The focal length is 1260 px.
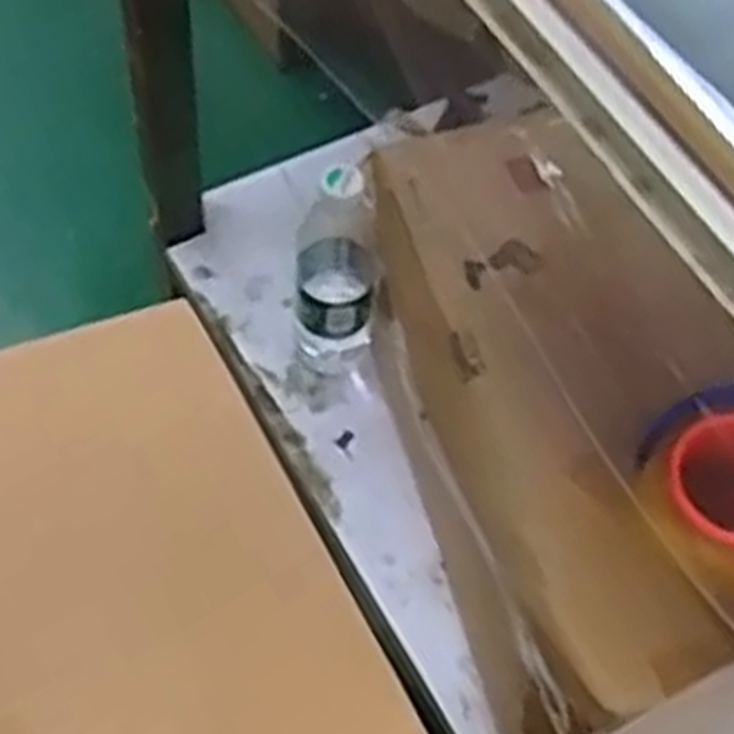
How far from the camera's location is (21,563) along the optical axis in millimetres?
570

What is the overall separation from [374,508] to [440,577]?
0.075m

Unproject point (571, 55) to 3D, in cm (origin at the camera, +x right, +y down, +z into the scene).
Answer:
(6.7, -10.3, 41.8)

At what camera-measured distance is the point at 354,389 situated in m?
1.057

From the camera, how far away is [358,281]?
97.0 centimetres

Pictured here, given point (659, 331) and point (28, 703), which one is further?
point (659, 331)

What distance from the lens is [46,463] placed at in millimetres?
591

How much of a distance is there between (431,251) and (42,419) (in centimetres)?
34.6

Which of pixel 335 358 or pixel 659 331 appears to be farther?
pixel 335 358

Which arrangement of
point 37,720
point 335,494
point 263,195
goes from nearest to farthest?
1. point 37,720
2. point 335,494
3. point 263,195

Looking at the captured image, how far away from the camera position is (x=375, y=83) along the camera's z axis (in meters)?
1.206

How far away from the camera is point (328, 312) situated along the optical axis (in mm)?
972

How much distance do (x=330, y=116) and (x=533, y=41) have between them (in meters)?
0.958

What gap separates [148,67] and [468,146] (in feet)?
0.830

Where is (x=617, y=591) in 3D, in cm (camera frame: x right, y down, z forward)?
(15.8, 14.1, 79.8)

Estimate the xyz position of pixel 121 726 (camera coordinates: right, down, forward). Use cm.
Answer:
(-10.5, 15.4, 53.5)

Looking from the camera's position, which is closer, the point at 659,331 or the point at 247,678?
the point at 247,678

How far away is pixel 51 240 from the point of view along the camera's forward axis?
1357mm

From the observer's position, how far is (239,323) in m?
1.077

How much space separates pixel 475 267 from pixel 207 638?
381 millimetres

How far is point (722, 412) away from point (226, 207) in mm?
529

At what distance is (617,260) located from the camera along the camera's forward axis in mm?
849

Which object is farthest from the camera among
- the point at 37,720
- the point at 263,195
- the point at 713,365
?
the point at 263,195
